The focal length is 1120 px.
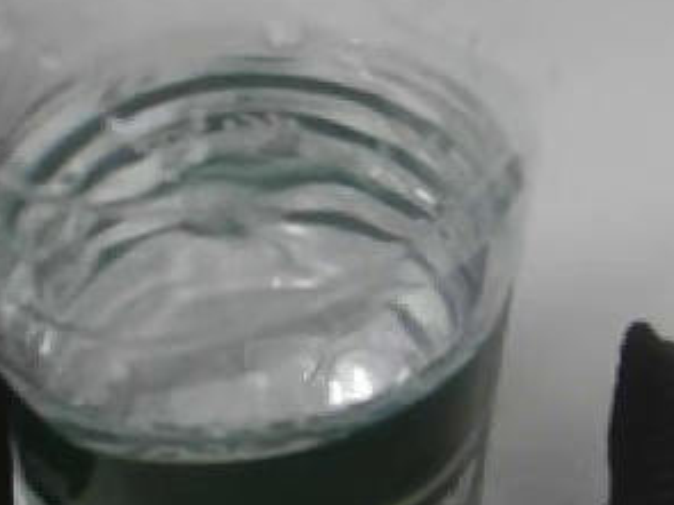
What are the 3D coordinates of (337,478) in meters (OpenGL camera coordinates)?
(0.000, -0.020, -0.102)

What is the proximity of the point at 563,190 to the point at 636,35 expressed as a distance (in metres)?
0.068

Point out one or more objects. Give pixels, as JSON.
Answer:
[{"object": "bottle", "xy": [252, 293]}]

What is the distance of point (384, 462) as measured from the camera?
103 mm

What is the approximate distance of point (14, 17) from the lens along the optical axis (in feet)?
0.973

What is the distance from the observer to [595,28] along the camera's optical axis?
292mm

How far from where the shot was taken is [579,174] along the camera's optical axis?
0.248m

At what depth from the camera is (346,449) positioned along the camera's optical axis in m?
0.100

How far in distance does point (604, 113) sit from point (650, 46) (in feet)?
0.106

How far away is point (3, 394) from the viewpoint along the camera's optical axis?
0.115 meters

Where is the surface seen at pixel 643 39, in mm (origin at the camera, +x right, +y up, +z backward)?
(79, 55, -287)

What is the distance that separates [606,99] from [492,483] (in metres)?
0.115

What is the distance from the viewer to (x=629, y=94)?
0.885 feet

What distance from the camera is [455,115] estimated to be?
0.263 metres
